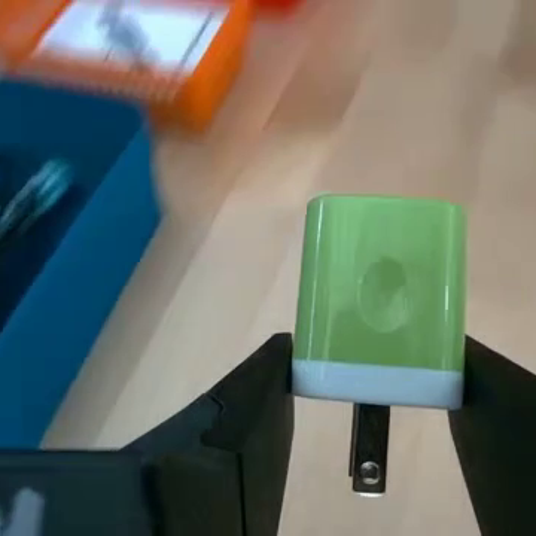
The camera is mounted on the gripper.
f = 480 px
- Give your best guess for how wide the green plug charger is. A rough figure will do.
- 3 centimetres
- How far off is the green plug charger from whoever took this picture?
1: 9 centimetres
2: 14 centimetres
- 1
